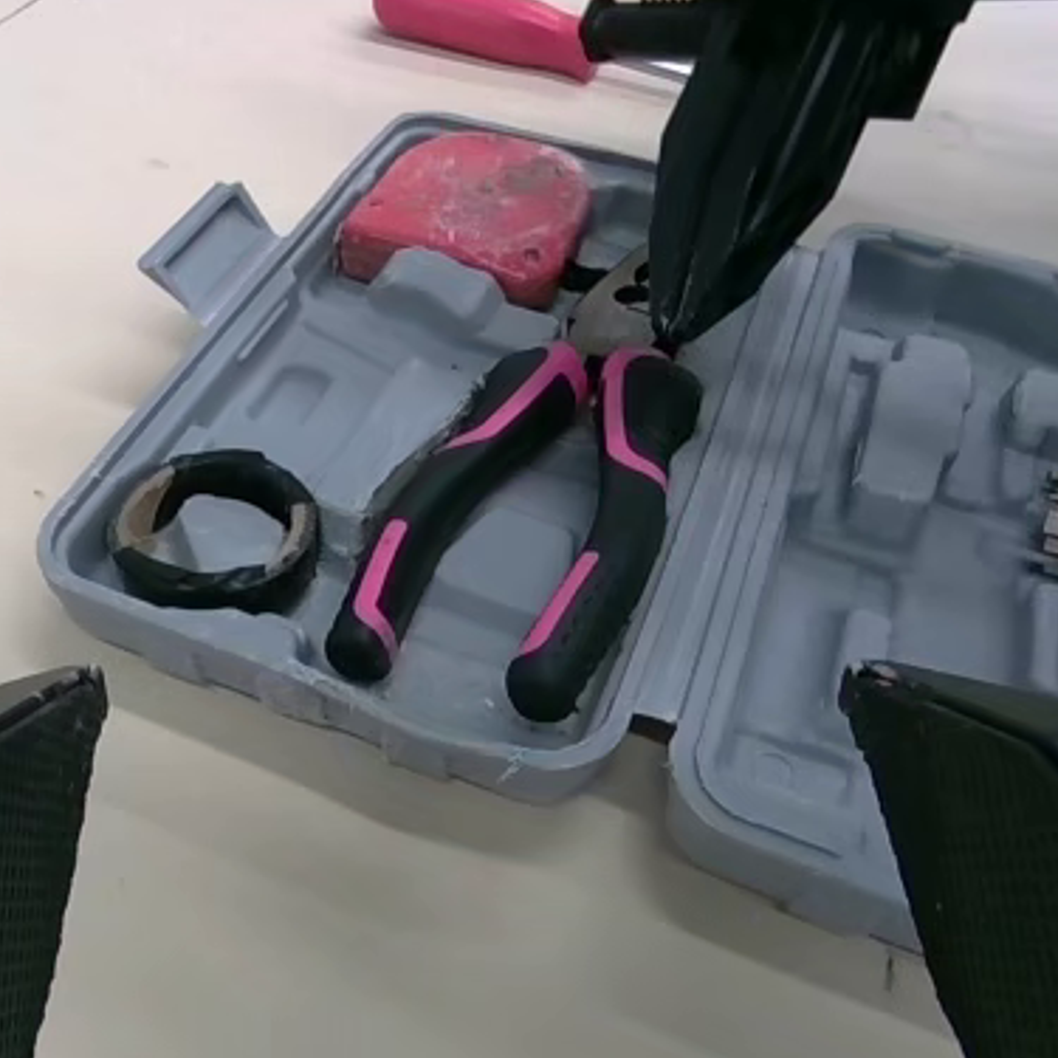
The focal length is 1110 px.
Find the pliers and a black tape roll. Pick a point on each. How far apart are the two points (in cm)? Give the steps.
Pliers: at (529, 396), depth ≈ 24.6 cm
Black tape roll: at (241, 478), depth ≈ 23.5 cm
Difference in the image plane ≈ 6.5 cm
Depth difference = 24.6 - 23.5 = 1.1 cm
Distance = √(difference in the image plane² + depth difference²) = √(6.5² + 1.1²) = 6.6 cm
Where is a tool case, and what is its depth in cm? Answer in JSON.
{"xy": [898, 393], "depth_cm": 25.3}
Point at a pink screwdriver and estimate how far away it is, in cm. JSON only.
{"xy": [424, 7], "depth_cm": 38.7}
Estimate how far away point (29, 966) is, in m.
0.08
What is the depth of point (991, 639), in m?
0.22
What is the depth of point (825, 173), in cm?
21.0
